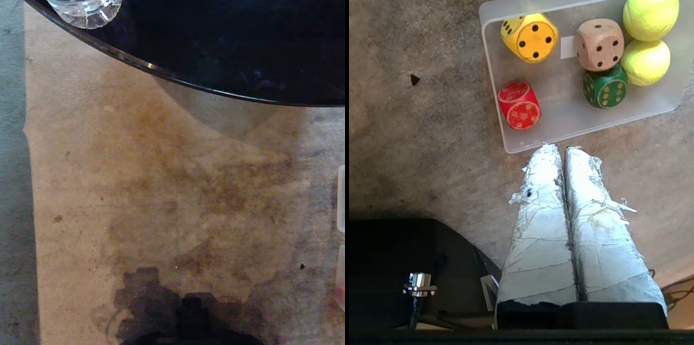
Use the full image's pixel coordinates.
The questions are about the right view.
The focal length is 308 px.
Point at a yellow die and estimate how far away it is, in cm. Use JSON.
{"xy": [530, 38], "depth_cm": 34.2}
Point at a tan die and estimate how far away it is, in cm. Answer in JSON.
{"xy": [599, 45], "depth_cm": 37.5}
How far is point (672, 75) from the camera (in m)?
0.431
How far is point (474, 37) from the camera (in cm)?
37.8
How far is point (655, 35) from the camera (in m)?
0.383
